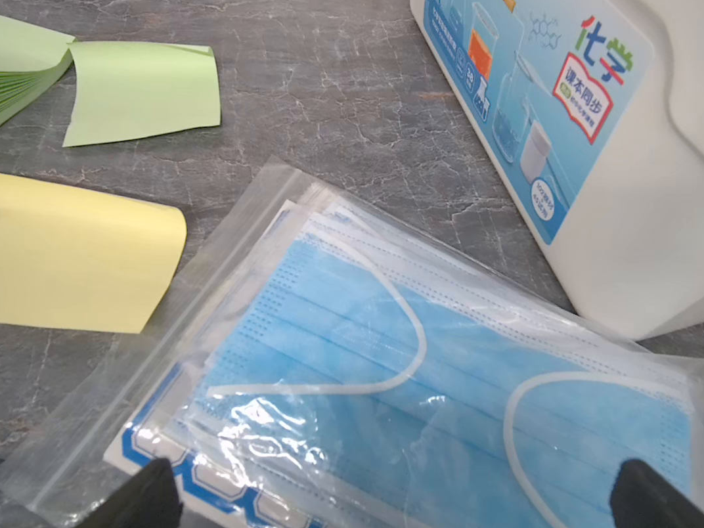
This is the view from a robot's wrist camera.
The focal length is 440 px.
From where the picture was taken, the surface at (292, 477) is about 16.3 centimeters away.
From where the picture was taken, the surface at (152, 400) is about 18.1 centimeters away.
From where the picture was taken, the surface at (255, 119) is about 28.2 centimeters away.
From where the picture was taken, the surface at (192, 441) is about 17.2 centimeters away.
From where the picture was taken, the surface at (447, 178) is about 25.8 centimeters away.
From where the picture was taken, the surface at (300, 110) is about 28.8 centimeters away.
